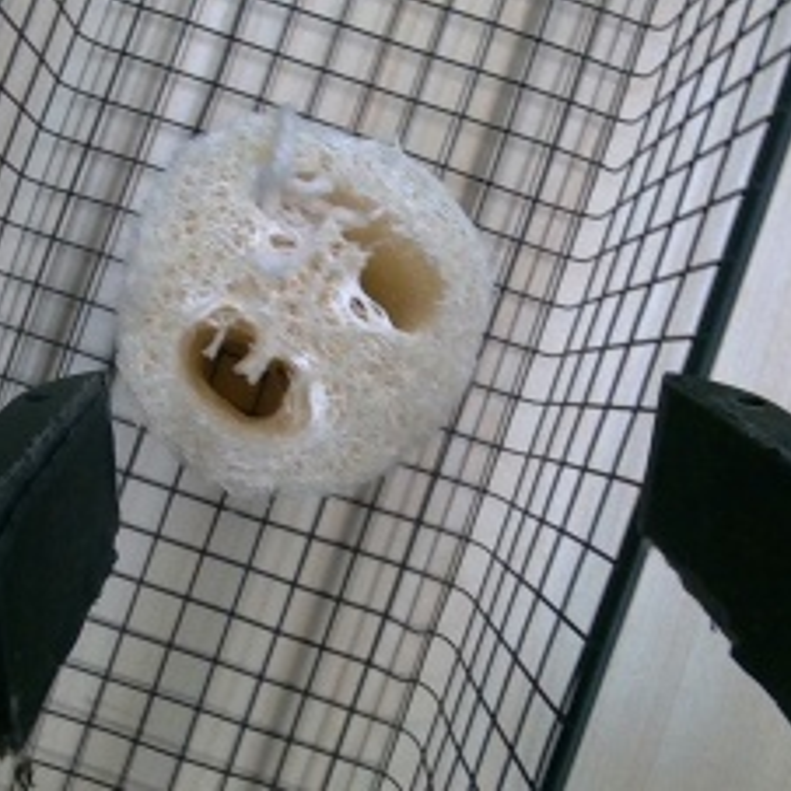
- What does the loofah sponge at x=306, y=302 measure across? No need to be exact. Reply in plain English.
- About 6 centimetres, judging by the image.
